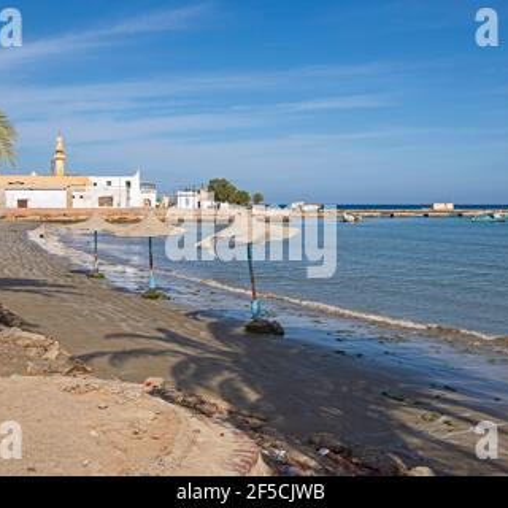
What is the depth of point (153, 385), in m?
8.953
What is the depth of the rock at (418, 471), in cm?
600.8
